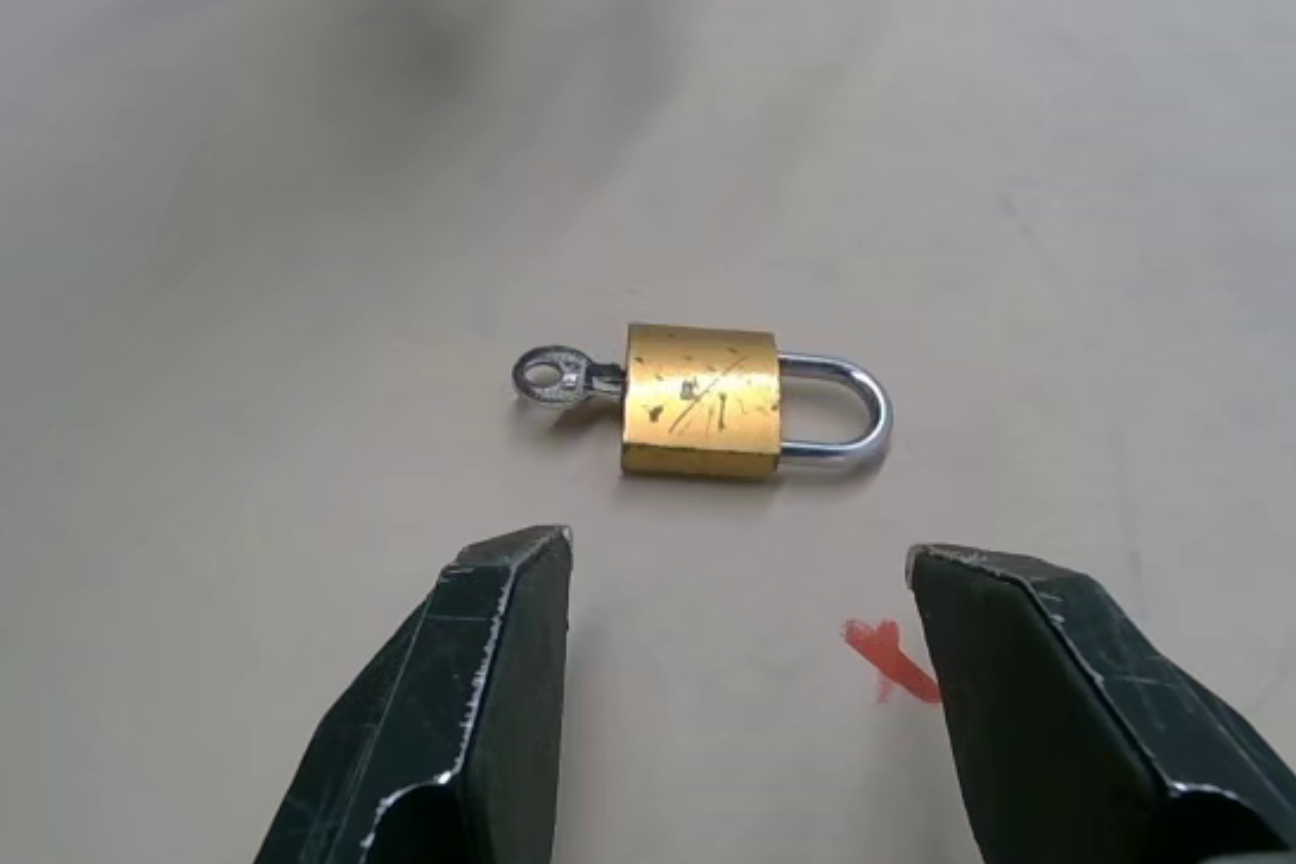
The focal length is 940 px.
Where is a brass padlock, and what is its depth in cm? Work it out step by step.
Location: (700, 389)
Opposite edges: (519, 393), (890, 409)
Size in the image = sqrt((890 - 519)**2 + (409 - 393)**2) = 371 px
Real size ~ 5.7 cm
Distance from the camera = focal length * real size / size in the image = 940 * 5.7 / 371 = 14.4 cm
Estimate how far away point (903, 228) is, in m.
0.166
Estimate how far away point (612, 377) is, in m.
0.142
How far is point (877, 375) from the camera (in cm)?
15.1
